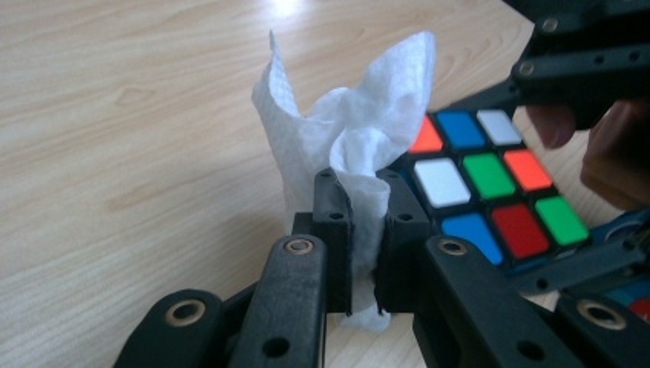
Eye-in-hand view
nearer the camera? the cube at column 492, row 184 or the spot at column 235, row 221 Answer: cube at column 492, row 184
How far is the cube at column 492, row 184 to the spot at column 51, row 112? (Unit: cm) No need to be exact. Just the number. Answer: 20
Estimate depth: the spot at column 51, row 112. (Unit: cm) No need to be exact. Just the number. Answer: 16
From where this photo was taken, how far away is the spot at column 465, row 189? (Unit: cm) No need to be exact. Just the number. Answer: 10
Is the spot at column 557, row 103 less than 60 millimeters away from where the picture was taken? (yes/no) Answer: no
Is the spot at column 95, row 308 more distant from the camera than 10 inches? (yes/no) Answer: no
